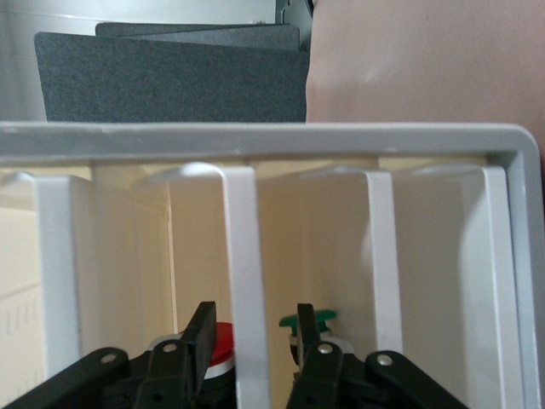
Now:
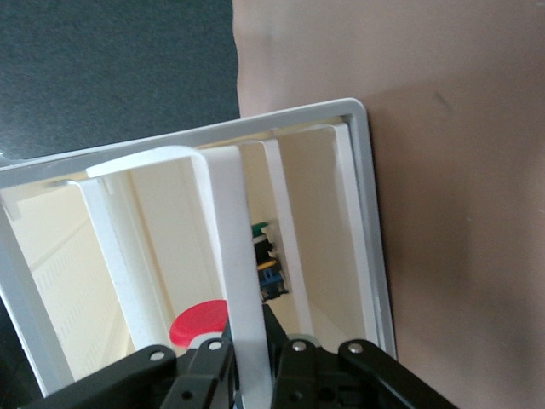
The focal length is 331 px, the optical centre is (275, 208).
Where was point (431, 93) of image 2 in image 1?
out of view
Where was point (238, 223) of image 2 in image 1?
moved
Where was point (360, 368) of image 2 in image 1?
on the gripper
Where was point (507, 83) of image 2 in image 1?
out of view
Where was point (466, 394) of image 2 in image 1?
out of view
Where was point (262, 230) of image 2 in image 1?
[327, 323]
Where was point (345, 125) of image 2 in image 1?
[500, 169]
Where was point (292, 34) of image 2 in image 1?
[391, 69]
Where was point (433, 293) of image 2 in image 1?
out of view
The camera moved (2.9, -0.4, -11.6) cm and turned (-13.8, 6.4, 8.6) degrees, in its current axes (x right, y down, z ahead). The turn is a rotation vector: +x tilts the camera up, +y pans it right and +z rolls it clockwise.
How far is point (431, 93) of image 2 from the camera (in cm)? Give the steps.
Same point in image 1: out of view, so can't triangulate
Depth ≈ 21.5 cm
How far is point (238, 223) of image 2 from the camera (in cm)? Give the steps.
Same point in image 1: it moved, so can't triangulate
Depth ≈ 11.3 cm
